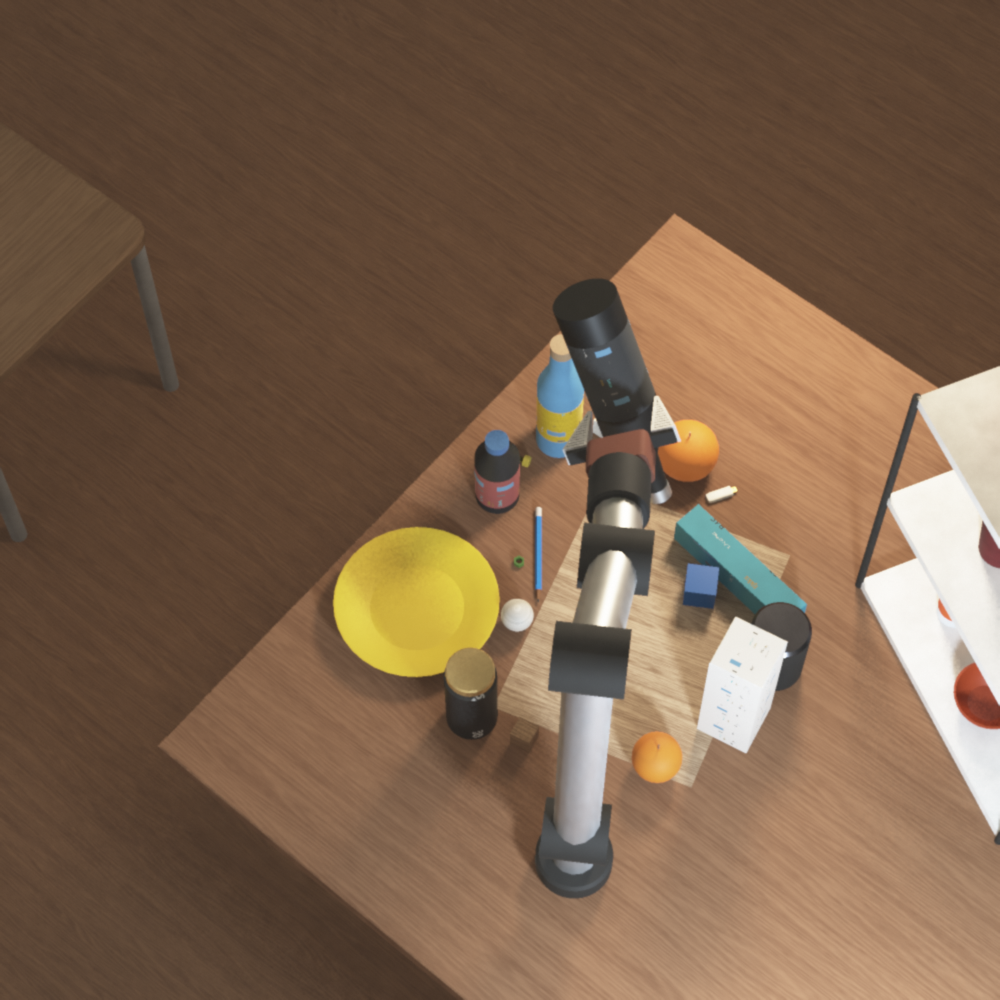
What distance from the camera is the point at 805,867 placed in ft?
8.825

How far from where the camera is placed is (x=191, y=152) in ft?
13.756

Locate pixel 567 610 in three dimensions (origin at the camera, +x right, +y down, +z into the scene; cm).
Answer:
(8.6, 14.0, 285.3)

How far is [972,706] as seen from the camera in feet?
9.084

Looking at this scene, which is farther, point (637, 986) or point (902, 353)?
point (902, 353)

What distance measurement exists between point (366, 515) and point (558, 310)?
1363mm

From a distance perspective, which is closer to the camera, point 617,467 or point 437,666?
point 617,467

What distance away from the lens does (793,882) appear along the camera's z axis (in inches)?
105.56

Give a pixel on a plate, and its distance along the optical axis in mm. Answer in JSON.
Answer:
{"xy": [415, 600], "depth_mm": 2856}

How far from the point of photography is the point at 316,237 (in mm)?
4100

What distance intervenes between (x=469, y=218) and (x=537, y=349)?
1.013 ft

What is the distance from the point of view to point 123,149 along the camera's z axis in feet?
13.769

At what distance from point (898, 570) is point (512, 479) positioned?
50.5 cm

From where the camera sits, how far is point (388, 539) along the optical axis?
9.446 ft

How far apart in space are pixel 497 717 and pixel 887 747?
48.1 centimetres

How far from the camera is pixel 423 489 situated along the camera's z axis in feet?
9.637

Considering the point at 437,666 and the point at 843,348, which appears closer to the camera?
the point at 437,666

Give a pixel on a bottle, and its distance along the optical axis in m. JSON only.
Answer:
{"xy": [609, 363], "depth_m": 2.526}

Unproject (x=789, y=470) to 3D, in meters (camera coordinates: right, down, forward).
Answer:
(0.380, -0.039, 2.949)
